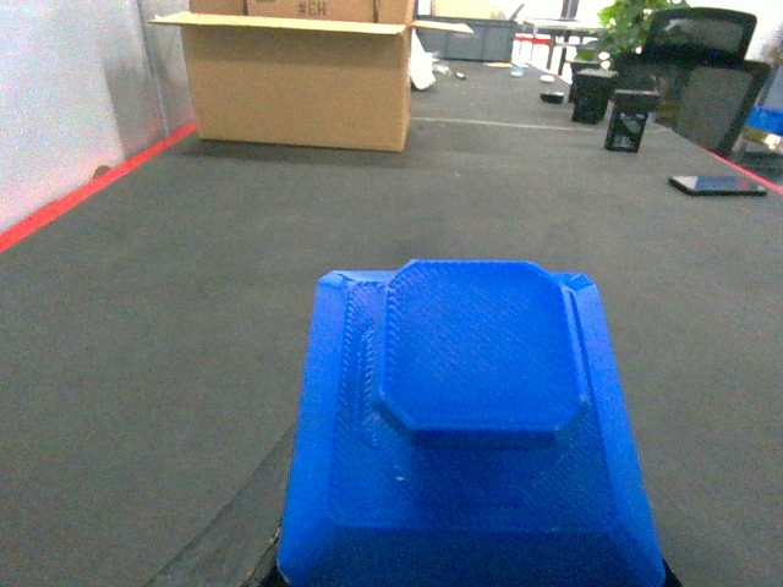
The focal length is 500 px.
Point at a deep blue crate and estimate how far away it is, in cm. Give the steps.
Location: (431, 343)
Endpoints: (299, 424), (628, 424)
Size in the image = 628 - 299 = 329 px
True size ~ 4.4 cm
Depth = focal length * true size / size in the image = 500 * 4.4 / 329 = 6.7 cm
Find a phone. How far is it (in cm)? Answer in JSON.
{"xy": [691, 184], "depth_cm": 98.5}
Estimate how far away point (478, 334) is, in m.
0.066
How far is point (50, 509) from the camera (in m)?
0.333
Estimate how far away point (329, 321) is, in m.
0.072
